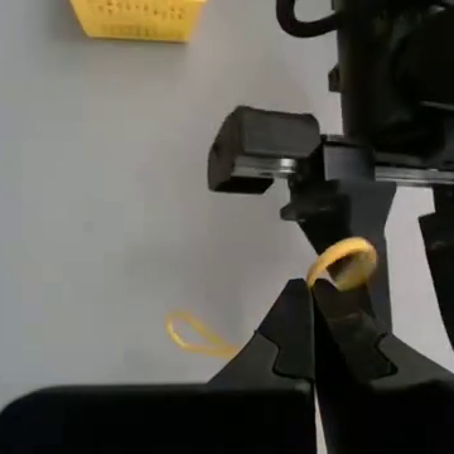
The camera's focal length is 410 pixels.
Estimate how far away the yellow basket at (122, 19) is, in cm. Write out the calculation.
Actual size ≈ 9.3 cm
Opposite edges: (80, 20), (196, 20)
Apparent size = 196 - 80 = 116 px
Distance from the camera = focal length · actual size / apparent size = 410 · 9.3 / 116 = 32.9 cm
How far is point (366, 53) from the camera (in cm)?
17.0
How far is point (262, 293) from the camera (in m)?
0.288
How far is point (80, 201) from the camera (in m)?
0.287
